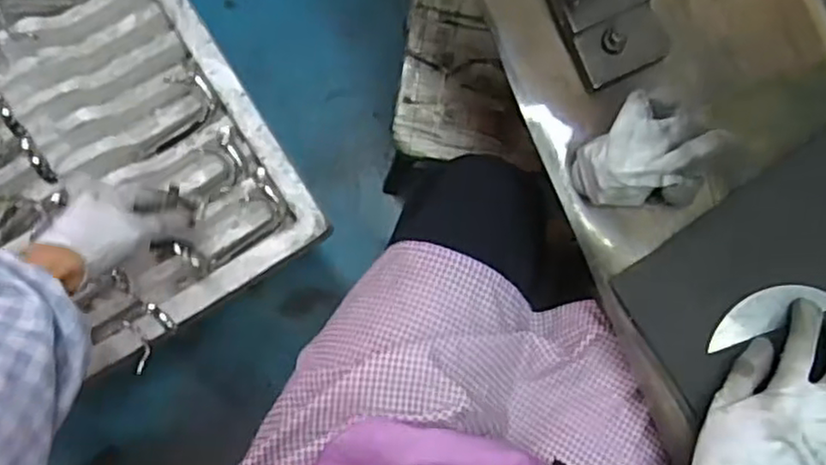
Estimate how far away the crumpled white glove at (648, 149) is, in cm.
47.6
